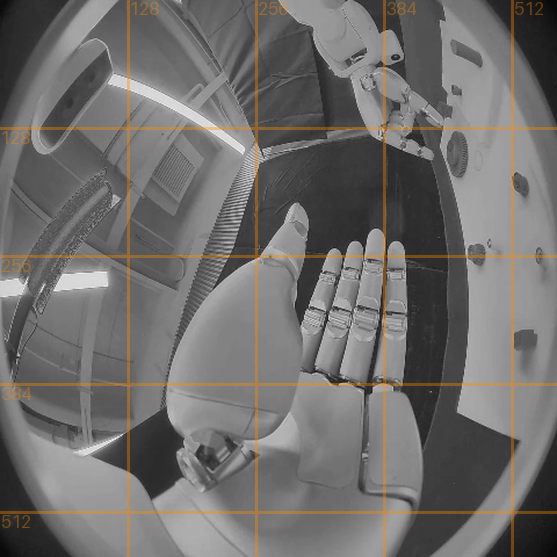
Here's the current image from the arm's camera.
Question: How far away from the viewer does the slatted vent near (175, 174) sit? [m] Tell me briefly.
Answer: I'd say 1.56 m.

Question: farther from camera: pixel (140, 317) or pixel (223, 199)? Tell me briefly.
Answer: Pixel (223, 199).

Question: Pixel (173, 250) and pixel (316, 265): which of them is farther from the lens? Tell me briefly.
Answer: It's pixel (173, 250).

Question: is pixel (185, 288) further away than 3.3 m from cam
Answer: no

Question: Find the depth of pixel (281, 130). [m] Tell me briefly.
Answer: Approximately 1.09 m.

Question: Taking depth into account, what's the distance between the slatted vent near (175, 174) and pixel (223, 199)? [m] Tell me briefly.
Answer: Estimated: 0.68 m.

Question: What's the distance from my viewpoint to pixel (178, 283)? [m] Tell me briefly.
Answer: Close to 1.64 m.

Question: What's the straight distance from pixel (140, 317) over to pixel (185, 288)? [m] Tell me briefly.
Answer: Roughly 0.63 m.

